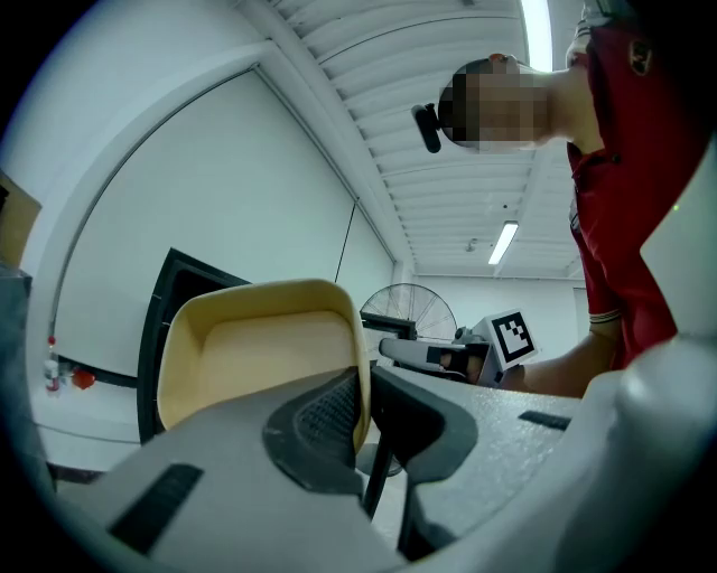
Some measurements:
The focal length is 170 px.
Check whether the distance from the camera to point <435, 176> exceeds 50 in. Yes
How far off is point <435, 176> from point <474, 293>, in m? 2.939
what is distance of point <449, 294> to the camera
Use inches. 149.6
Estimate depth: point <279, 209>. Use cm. 112.9
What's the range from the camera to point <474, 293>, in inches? 140.8
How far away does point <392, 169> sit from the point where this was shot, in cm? 190.9
